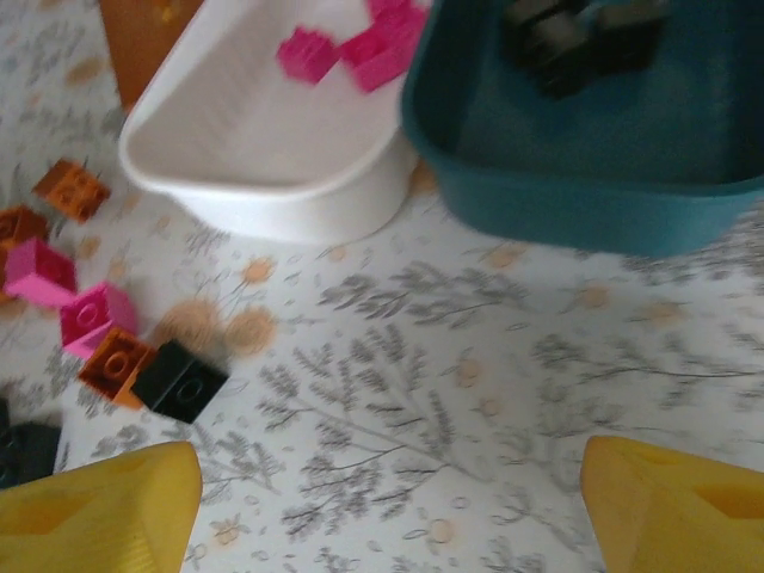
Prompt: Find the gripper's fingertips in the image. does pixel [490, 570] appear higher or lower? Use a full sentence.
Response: Pixel [490, 570] is lower in the image.

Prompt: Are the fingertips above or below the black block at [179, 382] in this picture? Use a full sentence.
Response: In the picture, the fingertips are below the black block at [179, 382].

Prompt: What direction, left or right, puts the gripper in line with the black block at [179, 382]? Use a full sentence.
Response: To center on the black block at [179, 382], the arm must translate left.

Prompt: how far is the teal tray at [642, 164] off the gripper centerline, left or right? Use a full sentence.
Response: The horizontal offset in the image from the tool tip to the teal tray is 13.3 centimeters to the right.

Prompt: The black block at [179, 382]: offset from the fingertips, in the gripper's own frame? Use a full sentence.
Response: The gripper should go 9.8 centimeters to the left, 6.3 centimeters down and 11.2 centimeters forward.

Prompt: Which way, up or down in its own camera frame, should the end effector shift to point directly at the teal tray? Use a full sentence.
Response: Per the wrist feed, pointing the jaws at the teal tray needs a move up.

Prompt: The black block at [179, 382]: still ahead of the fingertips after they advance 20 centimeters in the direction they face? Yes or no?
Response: no

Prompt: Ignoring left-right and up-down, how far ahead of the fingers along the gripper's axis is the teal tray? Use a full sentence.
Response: The forward offset of the teal tray from the gripper's fingertips along the gripper's axis is 17.3 centimeters.

